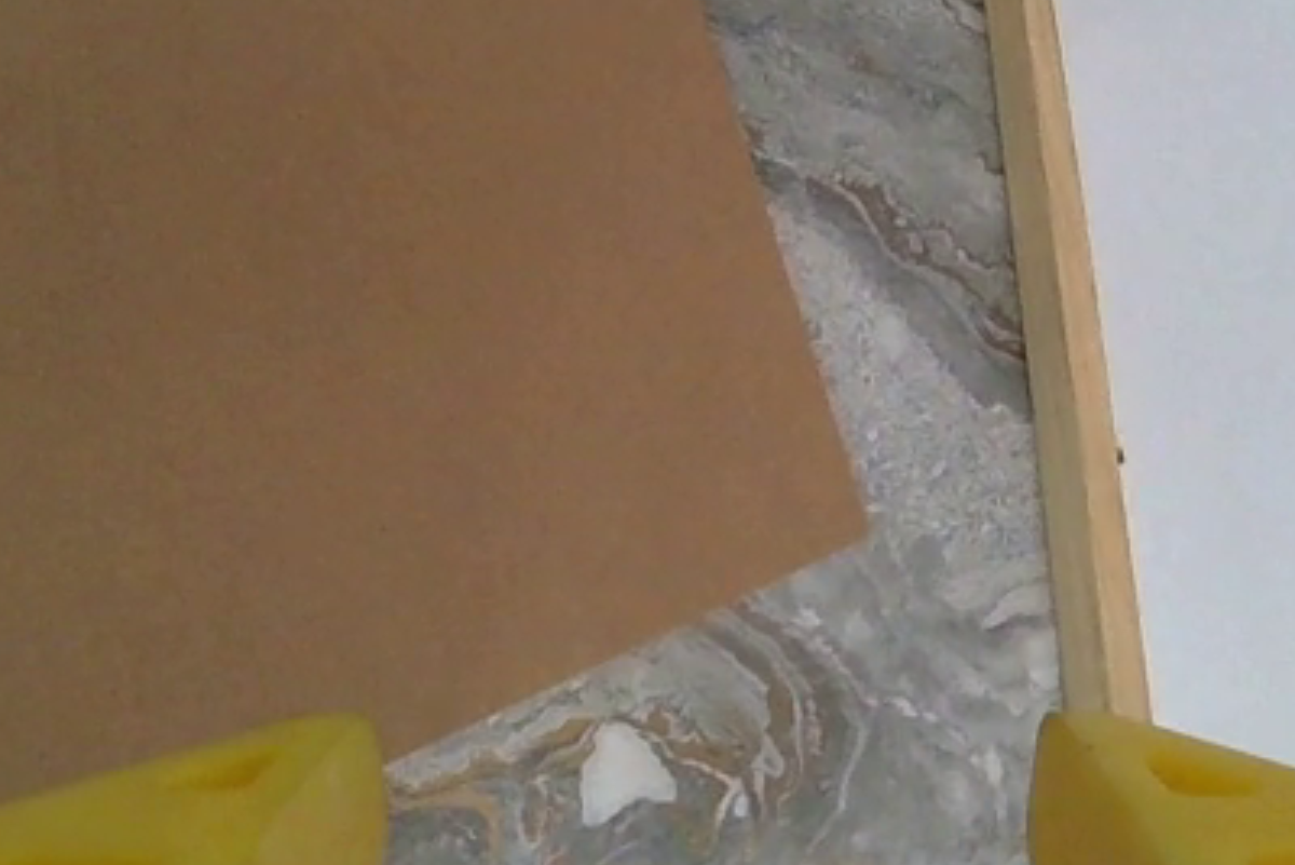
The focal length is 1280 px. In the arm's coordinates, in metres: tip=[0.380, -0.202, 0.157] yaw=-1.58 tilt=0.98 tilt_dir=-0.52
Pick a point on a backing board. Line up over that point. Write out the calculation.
Backing board: at (124, 79)
Spot straight below the gripper: (196, 782)
Offset right in the picture ≈ -0.029 m
Offset up in the picture ≈ 0.114 m
Picture right, in the arm's axes = (cos(yaw), sin(yaw)) = (cos(-1.58), sin(-1.58)) = (-0.009, -1.000)
Picture up, in the arm's axes = (-sin(yaw), cos(yaw)) = (1.000, -0.009)
Move = offset right × picture right + offset up × picture up = -0.029 × (-0.009, -1.000) + 0.114 × (1.000, -0.009) = (0.114, 0.028) m
Goal = tip + move = (0.380, -0.202) + (0.114, 0.028) = (0.494, -0.174) m
Distance to move = √(0.114² + 0.028²) = 0.117 m
Lined up already (within 0.02 m)? 0.117 ≥ 0.02, so no
